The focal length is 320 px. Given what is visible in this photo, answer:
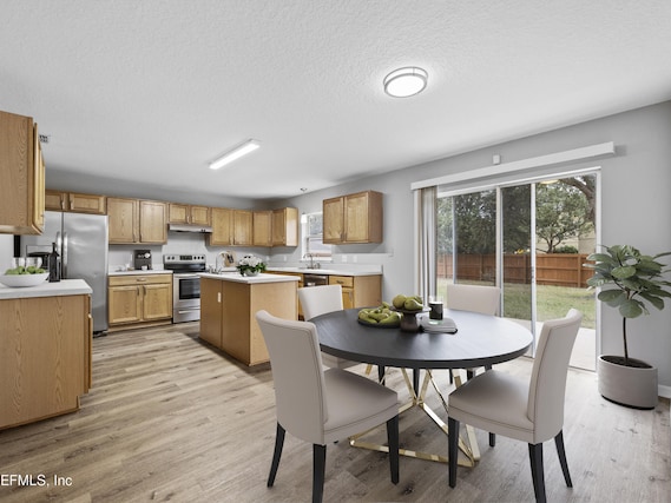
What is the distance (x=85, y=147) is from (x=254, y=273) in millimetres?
2527

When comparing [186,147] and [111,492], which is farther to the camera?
[186,147]

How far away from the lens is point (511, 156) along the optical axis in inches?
144

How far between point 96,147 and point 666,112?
5.69m

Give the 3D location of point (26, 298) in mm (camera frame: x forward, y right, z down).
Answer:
(2073, -2092, 319)

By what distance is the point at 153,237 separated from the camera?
559cm

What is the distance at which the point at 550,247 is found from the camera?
3613 millimetres

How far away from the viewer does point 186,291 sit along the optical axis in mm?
5559

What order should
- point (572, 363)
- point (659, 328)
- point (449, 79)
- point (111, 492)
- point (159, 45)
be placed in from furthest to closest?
1. point (572, 363)
2. point (659, 328)
3. point (449, 79)
4. point (159, 45)
5. point (111, 492)

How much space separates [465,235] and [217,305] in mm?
3294

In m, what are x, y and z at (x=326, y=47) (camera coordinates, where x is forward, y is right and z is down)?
(1.98, -0.06, -1.26)

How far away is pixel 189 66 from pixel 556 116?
3.13 metres

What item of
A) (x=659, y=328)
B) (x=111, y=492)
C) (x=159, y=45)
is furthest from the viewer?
(x=659, y=328)

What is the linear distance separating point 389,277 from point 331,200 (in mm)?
1617

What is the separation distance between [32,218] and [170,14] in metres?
1.62

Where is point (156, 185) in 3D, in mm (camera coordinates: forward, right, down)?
(5787, -3327, -1223)

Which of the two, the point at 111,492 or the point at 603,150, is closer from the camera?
the point at 111,492

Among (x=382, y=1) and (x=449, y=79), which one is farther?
(x=449, y=79)

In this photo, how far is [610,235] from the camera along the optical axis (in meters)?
3.03

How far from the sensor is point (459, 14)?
1737mm

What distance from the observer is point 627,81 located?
247 cm

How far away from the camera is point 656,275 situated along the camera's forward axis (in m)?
2.44

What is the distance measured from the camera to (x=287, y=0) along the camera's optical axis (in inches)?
63.3
